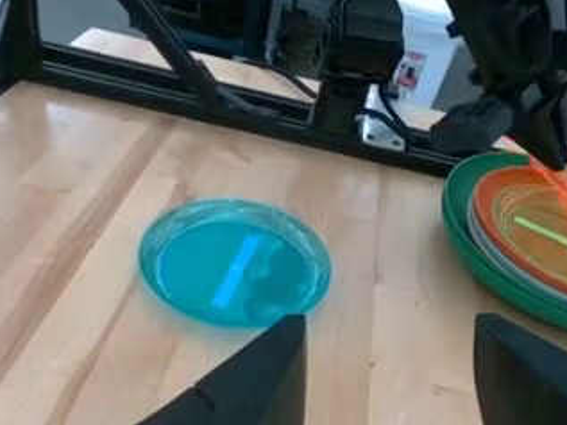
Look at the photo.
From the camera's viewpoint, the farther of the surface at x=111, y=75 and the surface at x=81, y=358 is the surface at x=111, y=75.
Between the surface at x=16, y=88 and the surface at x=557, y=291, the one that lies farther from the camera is the surface at x=16, y=88.
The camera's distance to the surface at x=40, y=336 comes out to 39.8 cm.
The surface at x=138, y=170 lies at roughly 57.6 cm from the camera.
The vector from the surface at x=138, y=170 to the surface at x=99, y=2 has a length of 282.0 cm.
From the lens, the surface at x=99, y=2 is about 307.8 cm away.
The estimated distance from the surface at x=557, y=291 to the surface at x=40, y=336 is 39.1 cm.
